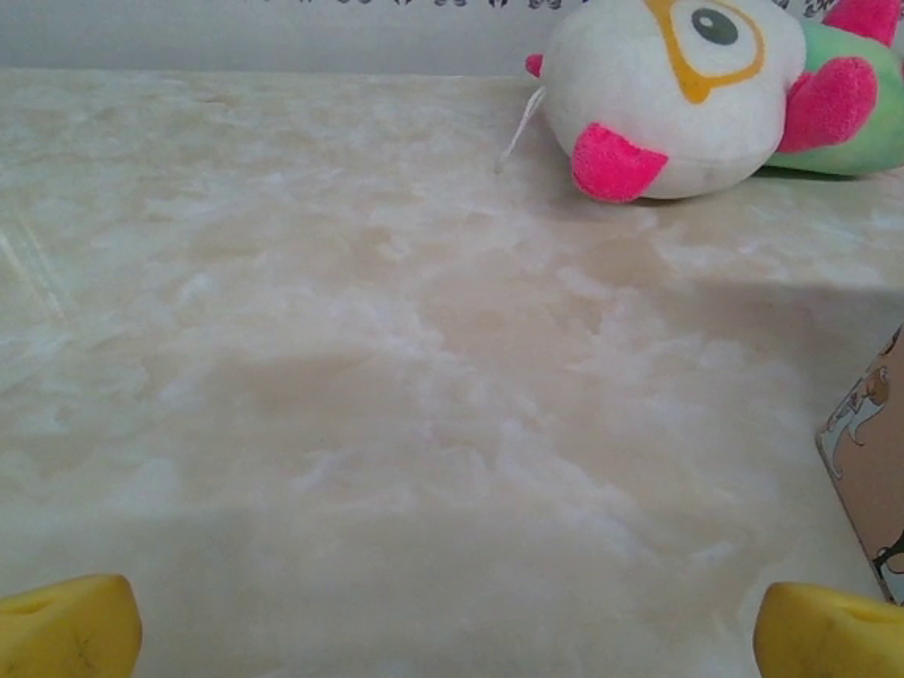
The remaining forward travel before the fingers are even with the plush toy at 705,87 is 7.9 in.
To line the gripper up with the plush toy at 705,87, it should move 4.0 in to the right and 2.8 in up.
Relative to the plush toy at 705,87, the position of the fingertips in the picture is lower.
